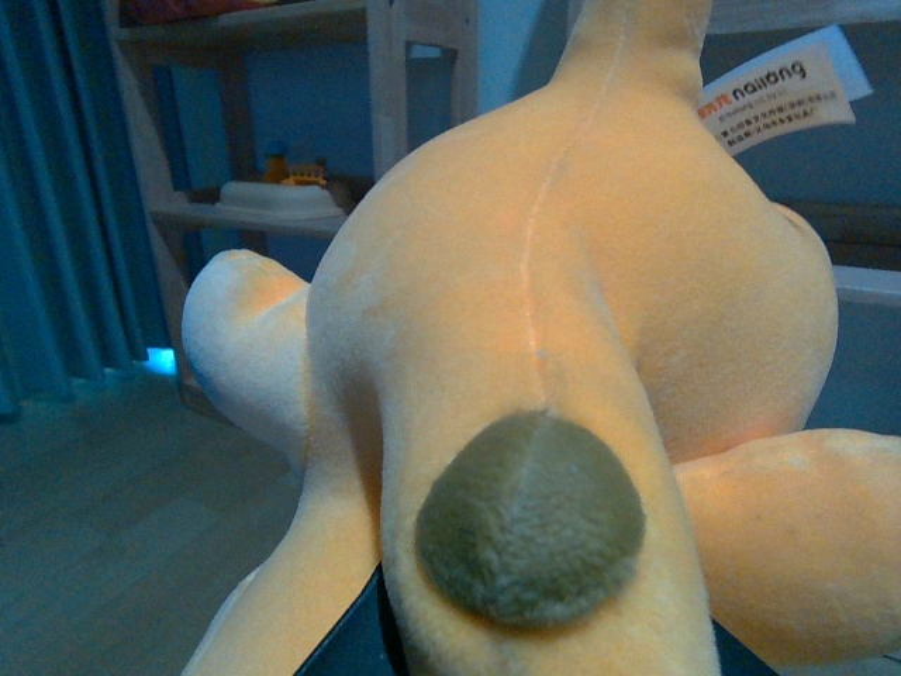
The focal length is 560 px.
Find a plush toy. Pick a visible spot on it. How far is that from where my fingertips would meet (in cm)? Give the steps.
Where the fingertips would meet: at (494, 470), depth: about 10.0 cm
Plush toy: at (563, 282), depth: about 8.3 cm
Forward = object depth - fingertip depth = 8.3 - 10.0 = -1.7 cm
Right of the fingertips: about 0.9 cm
Down from the fingertips: about -3.2 cm
Total distance = sqrt(forward^2 + right^2 + down^2) = sqrt((-1.7)^2 + 0.9^2 + (-3.2)^2) = 3.7 cm
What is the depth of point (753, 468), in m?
0.10
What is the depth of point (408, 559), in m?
0.07
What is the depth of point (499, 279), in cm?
7.9
